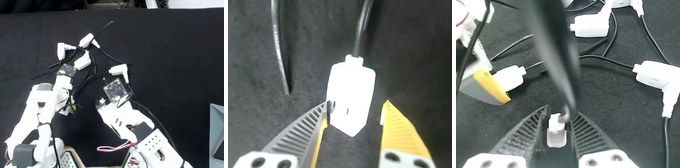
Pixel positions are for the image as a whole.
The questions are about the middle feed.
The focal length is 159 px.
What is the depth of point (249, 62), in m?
0.126
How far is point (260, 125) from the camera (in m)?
0.148
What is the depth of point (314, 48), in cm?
12.0
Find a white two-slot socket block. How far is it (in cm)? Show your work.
Position in the image: (350, 98)
Endpoints: (340, 130), (357, 58)
Size in pixels = √((357 - 340)² + (130 - 58)²) = 74 px
True size ≈ 5.3 cm
Distance from the camera = focal length × true size / size in pixels = 159 × 5.3 / 74 = 11.4 cm
